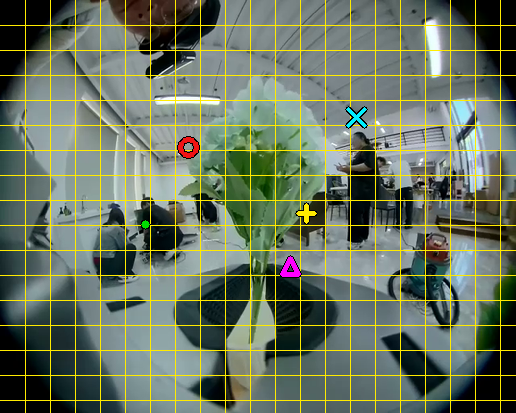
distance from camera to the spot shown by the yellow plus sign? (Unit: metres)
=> 1.57
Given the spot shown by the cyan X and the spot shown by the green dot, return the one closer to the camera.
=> spot shown by the green dot
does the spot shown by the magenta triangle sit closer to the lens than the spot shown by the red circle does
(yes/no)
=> Yes
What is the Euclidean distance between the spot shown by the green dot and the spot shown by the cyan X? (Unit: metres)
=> 5.26
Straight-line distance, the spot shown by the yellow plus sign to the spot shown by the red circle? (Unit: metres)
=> 4.68
